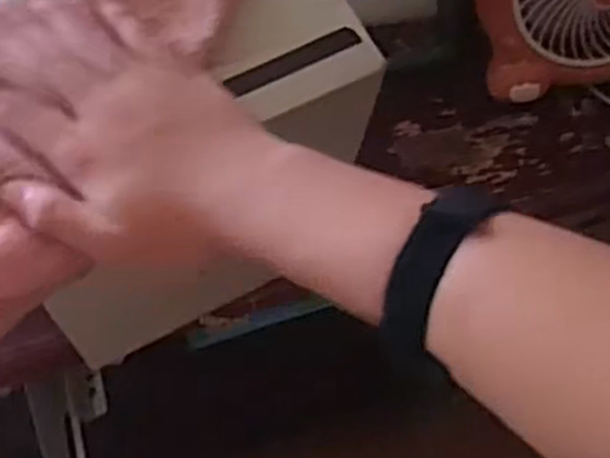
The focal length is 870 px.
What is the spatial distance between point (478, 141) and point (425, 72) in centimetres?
12.2

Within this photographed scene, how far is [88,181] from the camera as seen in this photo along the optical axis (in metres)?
0.407

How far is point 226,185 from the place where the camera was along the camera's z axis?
0.372 meters

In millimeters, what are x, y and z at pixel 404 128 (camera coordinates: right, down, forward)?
(99, -100, 856)

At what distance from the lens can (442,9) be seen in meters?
0.893

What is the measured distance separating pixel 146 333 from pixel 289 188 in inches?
13.60

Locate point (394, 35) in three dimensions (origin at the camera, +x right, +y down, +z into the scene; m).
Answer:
(0.096, -0.206, 0.924)

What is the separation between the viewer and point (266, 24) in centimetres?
46.8

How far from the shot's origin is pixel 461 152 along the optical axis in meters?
0.830

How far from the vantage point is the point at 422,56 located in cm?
91.6

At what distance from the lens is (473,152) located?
2.719 feet

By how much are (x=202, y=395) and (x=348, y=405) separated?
188 mm

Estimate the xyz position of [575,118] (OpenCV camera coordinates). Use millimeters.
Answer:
(269, -110, 849)

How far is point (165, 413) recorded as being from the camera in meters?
1.121

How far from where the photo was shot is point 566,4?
79.7 cm

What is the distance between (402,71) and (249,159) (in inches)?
23.03

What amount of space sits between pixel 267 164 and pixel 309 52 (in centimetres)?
11.5

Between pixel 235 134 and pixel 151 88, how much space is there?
56mm
